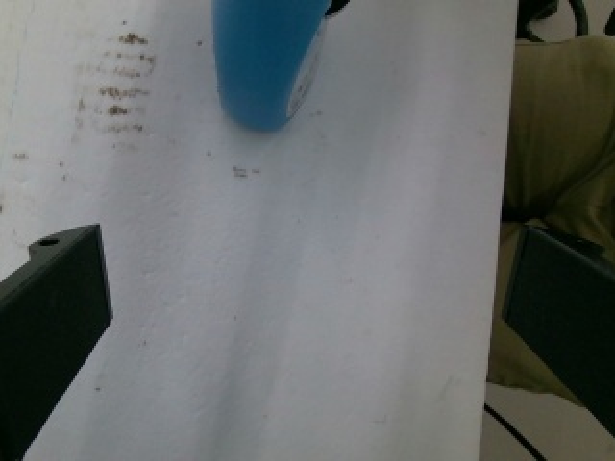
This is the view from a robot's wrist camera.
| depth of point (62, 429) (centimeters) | 21.3 |
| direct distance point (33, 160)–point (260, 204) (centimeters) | 13.3 |
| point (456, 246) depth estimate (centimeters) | 26.3 |
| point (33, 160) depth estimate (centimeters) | 22.4 |
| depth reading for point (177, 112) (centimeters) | 24.1 |
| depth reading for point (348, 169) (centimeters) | 25.6 |
